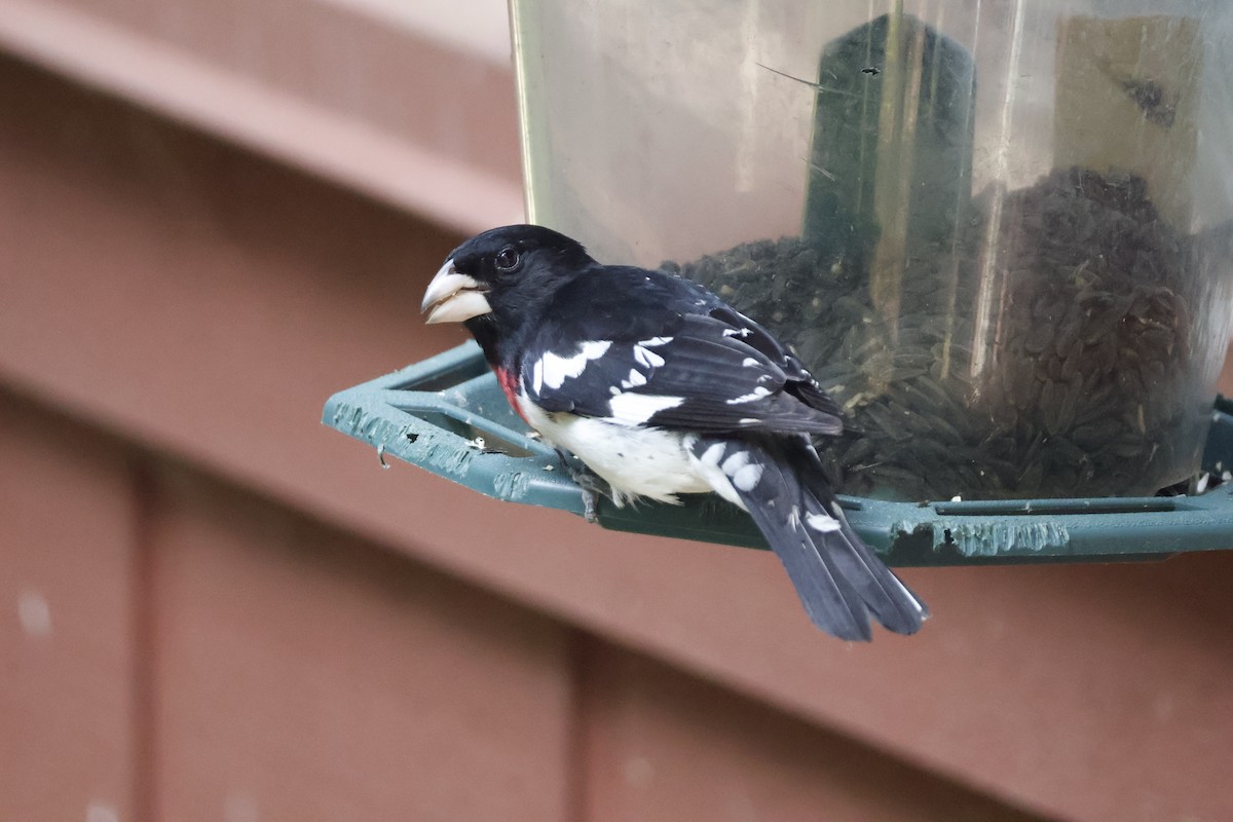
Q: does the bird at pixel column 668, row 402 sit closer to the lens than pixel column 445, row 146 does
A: Yes
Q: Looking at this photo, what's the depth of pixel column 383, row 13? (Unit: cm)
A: That's 83.8 cm.
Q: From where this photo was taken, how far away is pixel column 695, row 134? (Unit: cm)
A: Pixel column 695, row 134 sits about 61.9 cm away.
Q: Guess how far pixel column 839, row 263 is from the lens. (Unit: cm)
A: Its depth is about 61.5 cm.
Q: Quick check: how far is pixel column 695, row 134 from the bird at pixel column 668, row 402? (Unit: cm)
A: Roughly 8.7 cm in a straight line.
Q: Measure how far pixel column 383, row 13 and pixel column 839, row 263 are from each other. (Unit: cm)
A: About 29.6 cm, straight-line.
